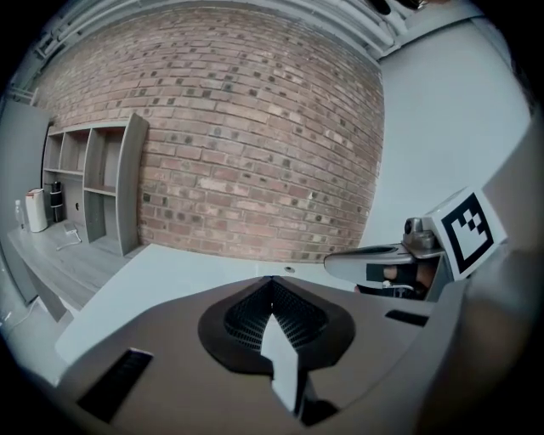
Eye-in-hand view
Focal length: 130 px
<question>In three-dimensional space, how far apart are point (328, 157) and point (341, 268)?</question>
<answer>About 64.7 centimetres.</answer>
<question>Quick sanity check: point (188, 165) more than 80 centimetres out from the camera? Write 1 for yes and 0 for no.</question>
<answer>0</answer>
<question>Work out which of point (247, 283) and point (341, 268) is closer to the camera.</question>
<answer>Point (247, 283).</answer>
